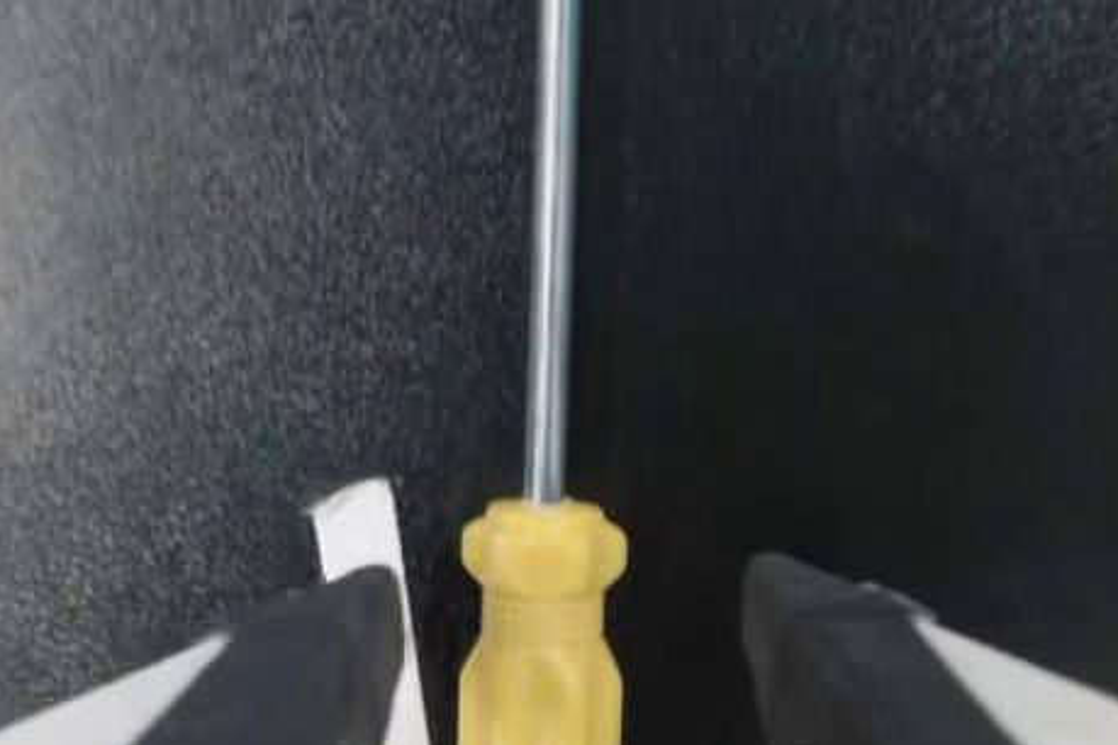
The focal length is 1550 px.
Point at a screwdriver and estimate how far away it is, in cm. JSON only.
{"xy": [541, 695], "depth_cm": 15.1}
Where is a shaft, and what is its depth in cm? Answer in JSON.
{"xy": [551, 59], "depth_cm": 16.5}
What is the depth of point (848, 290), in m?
0.173
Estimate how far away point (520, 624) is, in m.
0.152
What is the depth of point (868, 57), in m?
0.168
